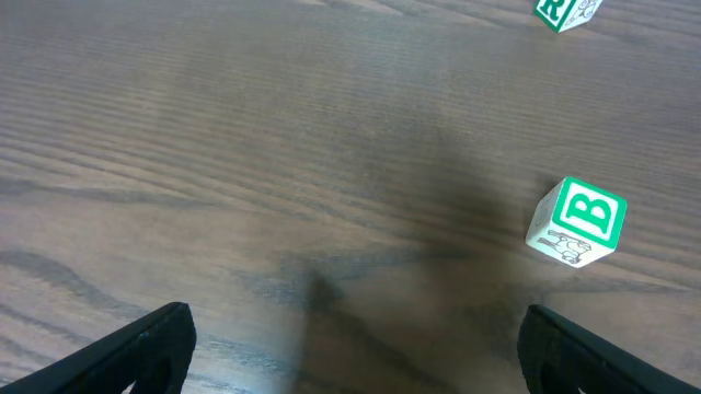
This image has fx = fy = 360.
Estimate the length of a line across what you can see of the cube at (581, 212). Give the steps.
Physical size ≈ 4.2 cm
Edge pixels: (561, 262), (593, 186)
Size in the image = √((593 - 561)² + (262 - 186)²) = 82 px
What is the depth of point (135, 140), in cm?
22.4
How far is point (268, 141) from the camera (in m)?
0.22
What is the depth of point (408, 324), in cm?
17.4
